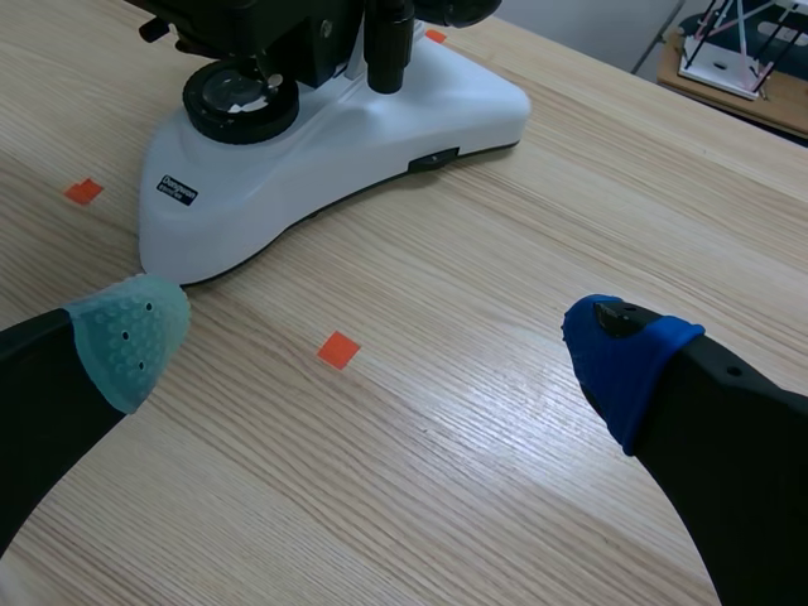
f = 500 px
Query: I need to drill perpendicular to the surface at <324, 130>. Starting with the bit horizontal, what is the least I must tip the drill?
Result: 49 degrees.
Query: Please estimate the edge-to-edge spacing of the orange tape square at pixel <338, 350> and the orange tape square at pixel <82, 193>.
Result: 19.7cm.
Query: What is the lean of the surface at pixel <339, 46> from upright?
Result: 9 degrees.
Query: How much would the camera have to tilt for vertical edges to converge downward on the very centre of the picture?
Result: 29 degrees.
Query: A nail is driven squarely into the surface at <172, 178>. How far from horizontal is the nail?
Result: 70 degrees.
